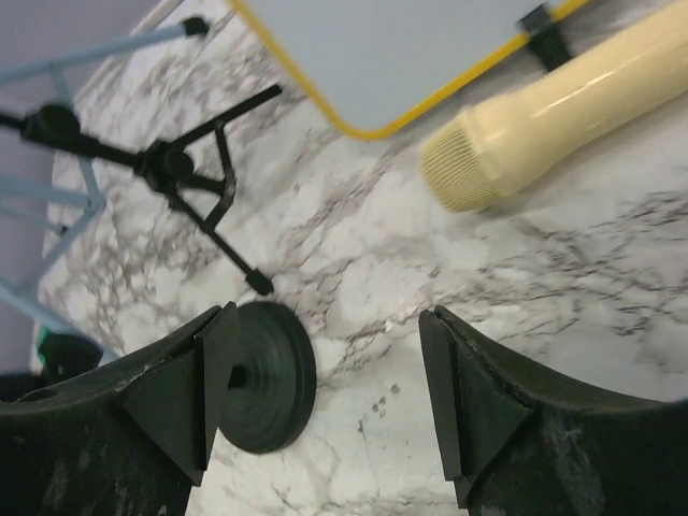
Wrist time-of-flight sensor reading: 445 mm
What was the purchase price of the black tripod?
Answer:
Cannot be determined from the photo
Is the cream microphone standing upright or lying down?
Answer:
Lying down
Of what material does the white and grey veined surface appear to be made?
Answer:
Marble
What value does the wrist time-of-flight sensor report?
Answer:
The wrist time-of-flight sensor reports 445 mm.
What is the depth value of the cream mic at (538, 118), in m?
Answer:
approx. 0.173 metres
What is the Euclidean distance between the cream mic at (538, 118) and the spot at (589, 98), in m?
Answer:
approx. 0.020 metres
